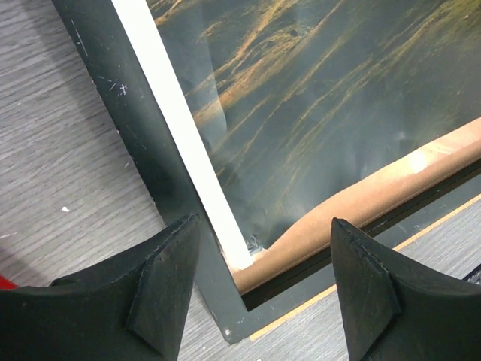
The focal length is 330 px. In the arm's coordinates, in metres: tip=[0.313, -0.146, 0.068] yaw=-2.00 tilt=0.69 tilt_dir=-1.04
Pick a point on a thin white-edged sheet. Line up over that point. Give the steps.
Thin white-edged sheet: at (224, 233)
Where the gripper would land: (235, 194)
Gap right in the picture ≈ -0.010 m
Gap up in the picture ≈ -0.020 m
Picture right, in the arm's axes = (cos(yaw), sin(yaw)) = (cos(-2.00), sin(-2.00)) = (-0.416, -0.909)
Picture up, in the arm's axes = (-sin(yaw), cos(yaw)) = (0.909, -0.416)
Move = gap right × picture right + gap up × picture up = -0.010 × (-0.416, -0.909) + (-0.020) × (0.909, -0.416) = (-0.014, 0.017) m
Target = tip + move = (0.313, -0.146) + (-0.014, 0.017) = (0.299, -0.129) m
Distance to move = √((-0.014)² + 0.017²) = 0.022 m
Lined up already (within 0.02 m)? 0.022 ≥ 0.02, so no
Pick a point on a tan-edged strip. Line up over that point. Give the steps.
Tan-edged strip: at (479, 197)
Where the gripper would land: (235, 194)
Gap right in the picture ≈ 0.247 m
Gap up in the picture ≈ -0.047 m
Picture right, in the arm's axes = (cos(yaw), sin(yaw)) = (cos(-2.00), sin(-2.00)) = (-0.416, -0.909)
Picture up, in the arm's axes = (-sin(yaw), cos(yaw)) = (0.909, -0.416)
Move = gap right × picture right + gap up × picture up = 0.247 × (-0.416, -0.909) + (-0.047) × (0.909, -0.416) = (-0.145, -0.205) m
Target = tip + move = (0.313, -0.146) + (-0.145, -0.205) = (0.168, -0.351) m
Distance to move = √((-0.145)² + (-0.205)²) = 0.251 m
Lined up already (within 0.02 m)? 0.251 ≥ 0.02, so no
